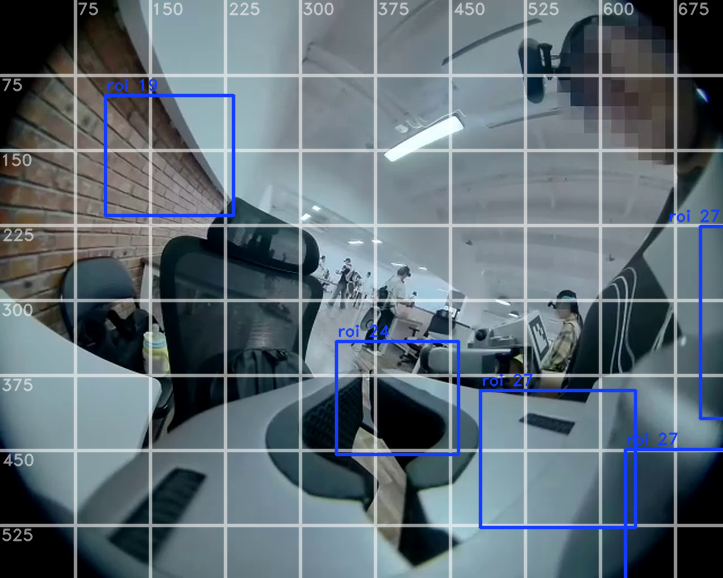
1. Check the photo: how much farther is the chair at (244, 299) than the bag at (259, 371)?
0.12 m
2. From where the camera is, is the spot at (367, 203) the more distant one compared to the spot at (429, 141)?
yes
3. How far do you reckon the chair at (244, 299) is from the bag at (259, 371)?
0.23 m
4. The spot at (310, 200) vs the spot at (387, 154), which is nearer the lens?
the spot at (387, 154)
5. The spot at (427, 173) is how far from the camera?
2.65 m
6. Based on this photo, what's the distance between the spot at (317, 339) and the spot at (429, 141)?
3.06 m
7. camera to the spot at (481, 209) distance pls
2.90 m
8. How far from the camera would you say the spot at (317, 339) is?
2.58 m
